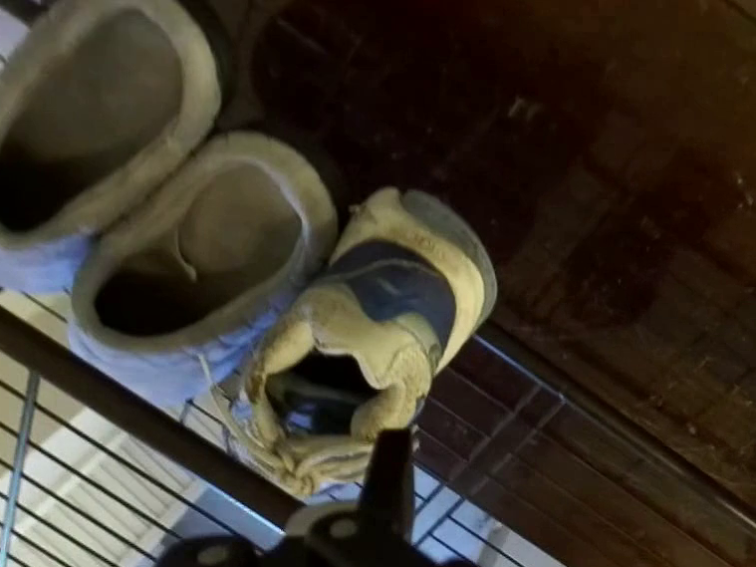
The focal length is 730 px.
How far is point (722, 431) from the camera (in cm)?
58.3
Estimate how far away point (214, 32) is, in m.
0.390
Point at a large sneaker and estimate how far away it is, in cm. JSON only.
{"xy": [93, 118], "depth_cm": 41.4}
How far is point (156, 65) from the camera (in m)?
0.390
